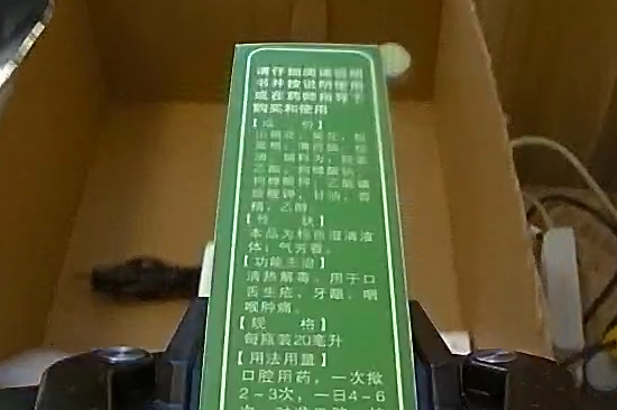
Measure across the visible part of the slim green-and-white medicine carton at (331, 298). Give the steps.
Actual size ≈ 2.6 cm
Edge pixels: (209, 298), (408, 298)
Size in the image = 408 - 209 = 199 px
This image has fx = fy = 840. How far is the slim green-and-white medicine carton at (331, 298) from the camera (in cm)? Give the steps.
Distance = focal length * actual size / size in the image = 840 * 2.6 / 199 = 11.0 cm
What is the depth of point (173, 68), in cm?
51.0
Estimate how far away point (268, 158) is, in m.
0.125
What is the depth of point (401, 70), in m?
0.508
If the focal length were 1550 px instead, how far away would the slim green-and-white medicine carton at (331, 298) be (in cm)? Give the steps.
Distance = focal length * actual size / size in the image = 1550 * 2.6 / 199 = 20.3 cm
